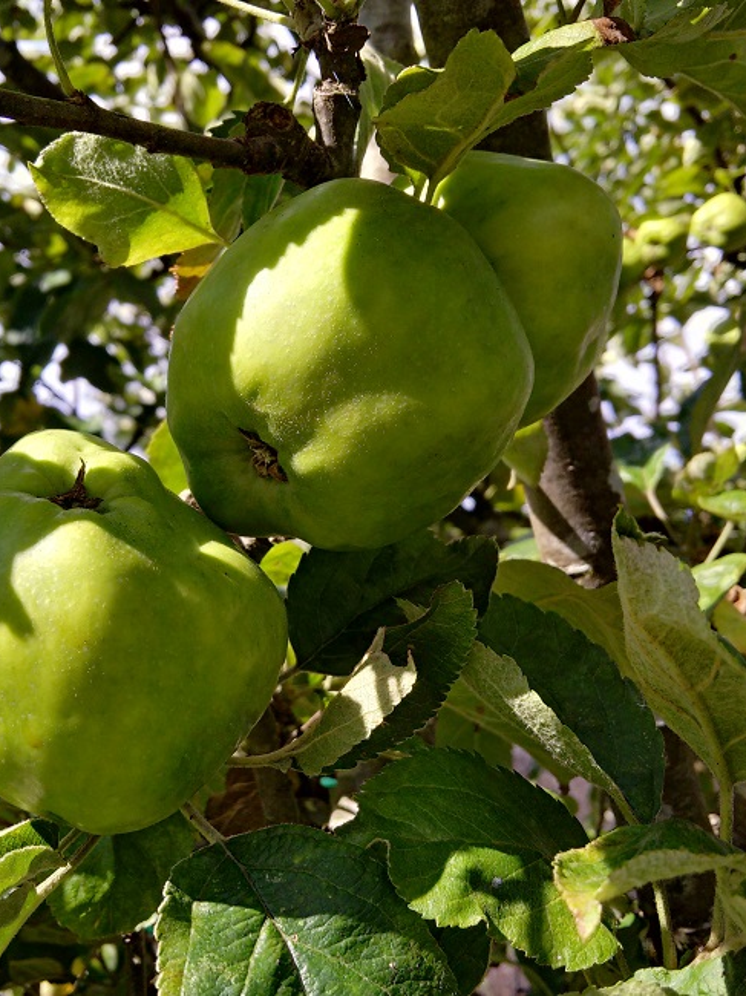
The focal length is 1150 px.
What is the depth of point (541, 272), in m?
0.29
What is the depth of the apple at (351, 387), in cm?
27.3
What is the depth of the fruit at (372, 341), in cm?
27.3
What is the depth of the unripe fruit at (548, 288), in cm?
33.0
